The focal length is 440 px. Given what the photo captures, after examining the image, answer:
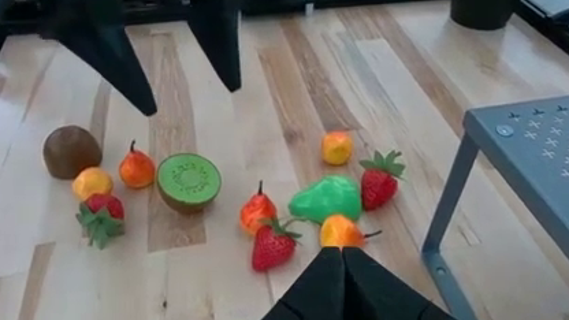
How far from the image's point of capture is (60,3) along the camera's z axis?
25.0 cm

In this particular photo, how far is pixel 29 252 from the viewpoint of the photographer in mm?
350

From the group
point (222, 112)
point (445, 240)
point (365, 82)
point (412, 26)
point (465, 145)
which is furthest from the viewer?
point (412, 26)

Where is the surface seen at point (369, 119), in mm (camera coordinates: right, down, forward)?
(92, -43, 478)

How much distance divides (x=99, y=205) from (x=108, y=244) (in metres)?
0.032

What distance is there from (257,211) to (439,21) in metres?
0.461

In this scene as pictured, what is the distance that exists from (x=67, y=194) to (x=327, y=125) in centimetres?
25.7

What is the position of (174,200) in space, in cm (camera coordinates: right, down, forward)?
(-8.7, 3.2, 35.3)

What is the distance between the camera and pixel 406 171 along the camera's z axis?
0.417 meters

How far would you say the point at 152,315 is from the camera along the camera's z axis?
1.012ft

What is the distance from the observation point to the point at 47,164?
0.411 meters

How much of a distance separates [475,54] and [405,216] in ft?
1.042

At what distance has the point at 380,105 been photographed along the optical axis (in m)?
0.495

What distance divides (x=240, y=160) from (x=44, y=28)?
203 millimetres

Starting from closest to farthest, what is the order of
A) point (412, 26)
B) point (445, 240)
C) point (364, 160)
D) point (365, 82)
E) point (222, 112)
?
point (445, 240)
point (364, 160)
point (222, 112)
point (365, 82)
point (412, 26)

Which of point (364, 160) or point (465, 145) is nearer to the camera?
point (465, 145)

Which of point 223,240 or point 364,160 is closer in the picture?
point 223,240

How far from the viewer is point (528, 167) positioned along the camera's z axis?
0.724 feet

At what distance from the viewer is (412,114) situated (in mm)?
484

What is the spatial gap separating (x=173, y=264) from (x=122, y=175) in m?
0.103

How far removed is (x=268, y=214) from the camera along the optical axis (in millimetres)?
348

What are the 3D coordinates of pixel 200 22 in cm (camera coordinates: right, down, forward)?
(-6.3, -10.4, 34.7)
